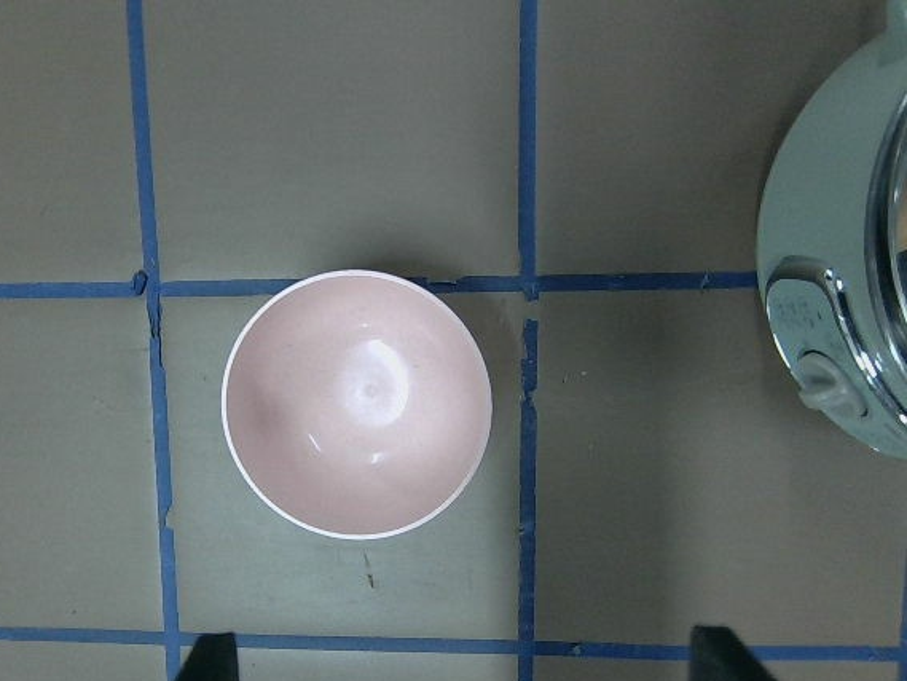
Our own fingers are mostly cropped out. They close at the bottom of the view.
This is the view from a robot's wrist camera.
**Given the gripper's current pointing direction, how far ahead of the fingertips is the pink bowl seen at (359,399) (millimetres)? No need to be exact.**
roughly 309 millimeters

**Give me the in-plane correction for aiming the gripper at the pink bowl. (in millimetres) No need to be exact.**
left by 39 millimeters, then up by 16 millimeters

